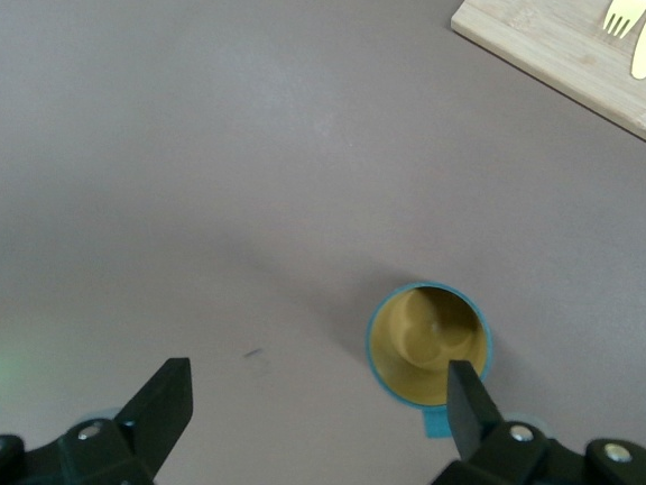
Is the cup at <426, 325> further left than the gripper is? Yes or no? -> No
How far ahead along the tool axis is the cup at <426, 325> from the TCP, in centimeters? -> 21.3
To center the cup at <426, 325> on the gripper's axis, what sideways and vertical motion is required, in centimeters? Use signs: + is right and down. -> [8.0, 4.8]
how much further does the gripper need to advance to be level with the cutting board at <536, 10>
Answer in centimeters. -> 23.7
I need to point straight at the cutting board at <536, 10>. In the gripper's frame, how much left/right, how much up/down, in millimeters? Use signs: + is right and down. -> [177, -227]
